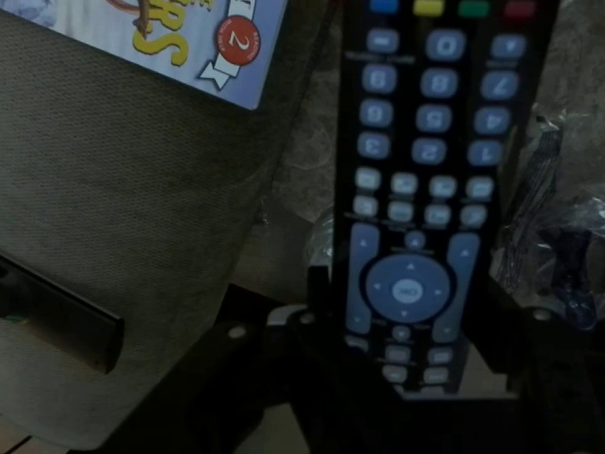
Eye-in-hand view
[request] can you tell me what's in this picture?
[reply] a black remote with lots of buttons is upside down near the dark gripper, with a grey fabric surface on the left holding a colourful printed cover and a long black object, and some clear plastic on the right.
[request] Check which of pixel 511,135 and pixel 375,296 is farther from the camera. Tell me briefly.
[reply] Looks like pixel 375,296.
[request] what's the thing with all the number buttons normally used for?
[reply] controlling a tv
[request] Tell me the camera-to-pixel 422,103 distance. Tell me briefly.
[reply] Somewhere near 111 millimetres.
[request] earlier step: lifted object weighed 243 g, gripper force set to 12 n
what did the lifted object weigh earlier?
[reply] 243 g
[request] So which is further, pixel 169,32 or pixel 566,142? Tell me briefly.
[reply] That's pixel 566,142.
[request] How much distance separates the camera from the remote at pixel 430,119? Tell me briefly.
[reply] The remote at pixel 430,119 sits about 112 millimetres away.
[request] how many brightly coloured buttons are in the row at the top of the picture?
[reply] four
